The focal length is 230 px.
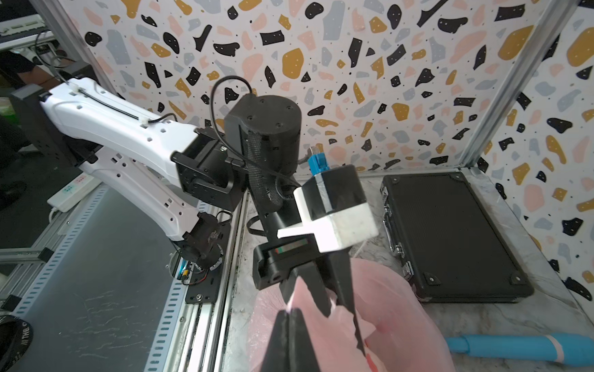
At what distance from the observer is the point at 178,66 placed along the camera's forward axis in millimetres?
560

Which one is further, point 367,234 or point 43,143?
point 43,143

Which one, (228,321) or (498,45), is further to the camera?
(498,45)

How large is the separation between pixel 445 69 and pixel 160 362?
872mm

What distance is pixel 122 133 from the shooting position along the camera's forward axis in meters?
0.260

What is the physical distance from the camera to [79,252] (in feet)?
1.984

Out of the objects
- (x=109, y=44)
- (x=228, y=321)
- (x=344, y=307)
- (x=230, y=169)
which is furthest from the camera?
(x=109, y=44)

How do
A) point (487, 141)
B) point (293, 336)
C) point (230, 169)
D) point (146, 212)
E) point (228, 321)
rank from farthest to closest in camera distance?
point (487, 141) → point (228, 321) → point (146, 212) → point (230, 169) → point (293, 336)

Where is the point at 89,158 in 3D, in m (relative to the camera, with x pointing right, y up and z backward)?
(-0.304, 0.037, -0.326)

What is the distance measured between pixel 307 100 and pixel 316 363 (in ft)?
2.034

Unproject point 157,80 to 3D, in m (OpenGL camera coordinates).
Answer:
(-0.358, 0.251, -0.580)

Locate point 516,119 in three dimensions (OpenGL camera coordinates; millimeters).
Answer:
(550, 155, -595)

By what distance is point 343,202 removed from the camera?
5.45 inches

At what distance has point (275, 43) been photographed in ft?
1.752

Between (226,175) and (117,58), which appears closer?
(226,175)

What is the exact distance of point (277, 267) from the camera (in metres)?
0.190

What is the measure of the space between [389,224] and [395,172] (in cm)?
25.2

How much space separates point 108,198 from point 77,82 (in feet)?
1.971

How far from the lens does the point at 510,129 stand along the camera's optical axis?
2.017 feet

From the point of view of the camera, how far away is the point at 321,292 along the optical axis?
184 millimetres

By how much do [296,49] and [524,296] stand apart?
65.7cm

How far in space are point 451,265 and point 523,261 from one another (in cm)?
20.4

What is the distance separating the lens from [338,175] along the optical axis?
142 mm
